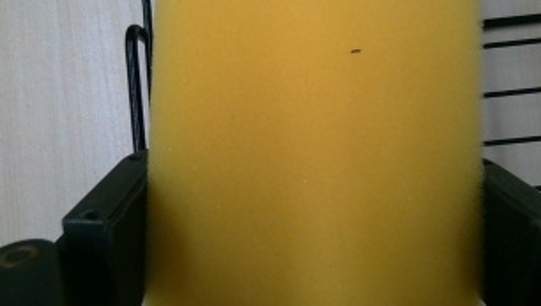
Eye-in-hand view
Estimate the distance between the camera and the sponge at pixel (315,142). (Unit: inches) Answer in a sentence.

The depth of the sponge at pixel (315,142) is 3.0 inches.

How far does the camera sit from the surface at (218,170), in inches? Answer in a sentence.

The distance between the lens and the surface at (218,170) is 3.0 inches.

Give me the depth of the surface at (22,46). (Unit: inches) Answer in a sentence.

Seen from the camera, the surface at (22,46) lies at a depth of 6.9 inches.

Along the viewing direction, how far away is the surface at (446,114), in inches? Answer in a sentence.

Seen from the camera, the surface at (446,114) lies at a depth of 3.1 inches.

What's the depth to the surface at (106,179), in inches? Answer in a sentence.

The estimated depth of the surface at (106,179) from the camera is 3.2 inches.

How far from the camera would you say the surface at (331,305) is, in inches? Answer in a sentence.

Seen from the camera, the surface at (331,305) lies at a depth of 3.0 inches.

